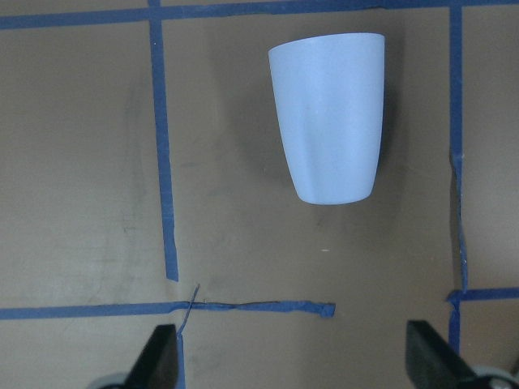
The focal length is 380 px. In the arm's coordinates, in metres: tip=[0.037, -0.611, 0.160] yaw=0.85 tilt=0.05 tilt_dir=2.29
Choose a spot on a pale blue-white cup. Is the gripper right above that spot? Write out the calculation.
Pale blue-white cup: pixel (328, 76)
Where the gripper would land: (276, 254)
Offset right in the picture ~ 0.032 m
Offset up in the picture ~ 0.125 m
Picture right, in the arm's axes = (cos(yaw), sin(yaw)) = (cos(0.85), sin(0.85)) = (0.660, 0.751)
Picture up, in the arm's axes = (-sin(yaw), cos(yaw)) = (-0.751, 0.660)
Move = offset right * picture right + offset up * picture up = 0.032 * (0.660, 0.751) + 0.125 * (-0.751, 0.660) = (-0.073, 0.107) m
Goal = tip + move = (0.037, -0.611) + (-0.073, 0.107) = (-0.036, -0.504) m
Length of the move = sqrt((-0.073)**2 + 0.107**2) = 0.130 m
Lined up (within 0.02 m)? 0.130 >= 0.02, so no
